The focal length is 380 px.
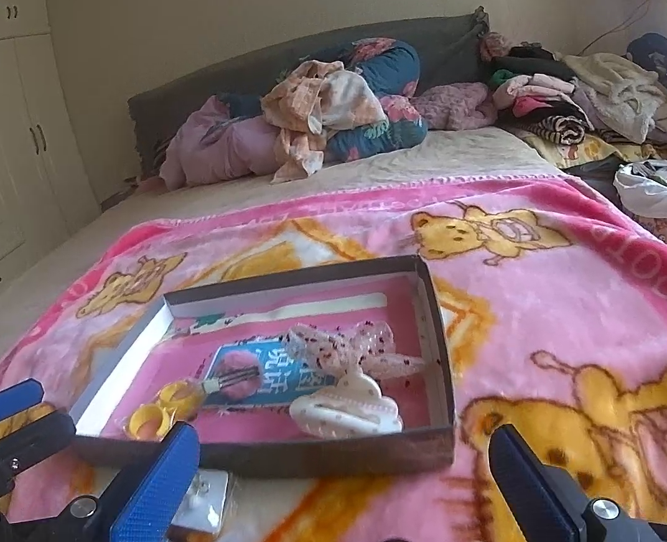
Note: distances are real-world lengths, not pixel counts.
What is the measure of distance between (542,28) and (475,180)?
1788mm

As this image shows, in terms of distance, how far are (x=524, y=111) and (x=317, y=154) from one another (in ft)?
2.93

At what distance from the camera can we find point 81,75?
7.077 ft

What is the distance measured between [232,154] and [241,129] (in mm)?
99

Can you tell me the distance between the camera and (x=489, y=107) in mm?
1507

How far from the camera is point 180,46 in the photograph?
80.25 inches

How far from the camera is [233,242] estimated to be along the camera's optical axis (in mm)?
637

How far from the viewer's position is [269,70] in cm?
189.0

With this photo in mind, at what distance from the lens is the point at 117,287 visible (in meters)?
0.61

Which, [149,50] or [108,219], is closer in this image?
[108,219]

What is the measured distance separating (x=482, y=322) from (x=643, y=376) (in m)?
0.15

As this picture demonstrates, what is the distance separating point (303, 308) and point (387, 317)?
93mm

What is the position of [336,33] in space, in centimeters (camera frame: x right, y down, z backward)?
(1.0, -134.6, -184.9)

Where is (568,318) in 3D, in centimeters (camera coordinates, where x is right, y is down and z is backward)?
(20.8, 3.6, -29.2)

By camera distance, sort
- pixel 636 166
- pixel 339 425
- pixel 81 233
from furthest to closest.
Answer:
1. pixel 81 233
2. pixel 636 166
3. pixel 339 425

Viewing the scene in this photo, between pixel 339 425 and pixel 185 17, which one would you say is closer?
pixel 339 425

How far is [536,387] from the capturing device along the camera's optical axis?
0.758 ft

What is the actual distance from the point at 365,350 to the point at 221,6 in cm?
249.3

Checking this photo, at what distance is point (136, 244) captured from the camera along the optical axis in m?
0.80

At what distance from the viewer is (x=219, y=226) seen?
29.46 inches

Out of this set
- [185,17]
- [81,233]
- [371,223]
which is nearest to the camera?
[371,223]

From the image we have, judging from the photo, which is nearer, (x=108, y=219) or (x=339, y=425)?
(x=339, y=425)

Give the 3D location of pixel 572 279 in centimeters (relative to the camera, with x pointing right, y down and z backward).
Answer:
(24.9, 0.1, -34.6)
